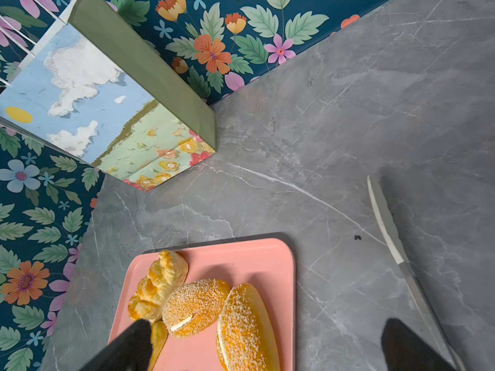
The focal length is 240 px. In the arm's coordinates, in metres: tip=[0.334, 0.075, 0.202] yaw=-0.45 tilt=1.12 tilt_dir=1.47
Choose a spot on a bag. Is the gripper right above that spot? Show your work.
Bag: at (95, 94)
Where the gripper would land: (379, 339)
Gap right in the picture ~ -0.275 m
Gap up in the picture ~ 0.295 m
Picture right, in the arm's axes = (cos(yaw), sin(yaw)) = (cos(-0.45), sin(-0.45)) = (0.900, -0.435)
Picture up, in the arm's axes = (-sin(yaw), cos(yaw)) = (0.435, 0.900)
Move = gap right * picture right + gap up * picture up = -0.275 * (0.900, -0.435) + 0.295 * (0.435, 0.900) = (-0.119, 0.385) m
New position = tip + move = (0.334, 0.075) + (-0.119, 0.385) = (0.215, 0.460) m
Distance to move = sqrt((-0.119)**2 + 0.385**2) = 0.403 m
Lined up (within 0.02 m)? 0.403 >= 0.02, so no
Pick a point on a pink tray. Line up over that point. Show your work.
Pink tray: at (257, 262)
Where the gripper would land: (379, 339)
Gap right in the picture ~ -0.134 m
Gap up in the picture ~ 0.089 m
Picture right, in the arm's axes = (cos(yaw), sin(yaw)) = (cos(-0.45), sin(-0.45)) = (0.900, -0.435)
Picture up, in the arm's axes = (-sin(yaw), cos(yaw)) = (0.435, 0.900)
Move = gap right * picture right + gap up * picture up = -0.134 * (0.900, -0.435) + 0.089 * (0.435, 0.900) = (-0.082, 0.138) m
New position = tip + move = (0.334, 0.075) + (-0.082, 0.138) = (0.252, 0.213) m
Distance to move = sqrt((-0.082)**2 + 0.138**2) = 0.161 m
Lined up before the move (within 0.02 m)? 0.161 >= 0.02, so no
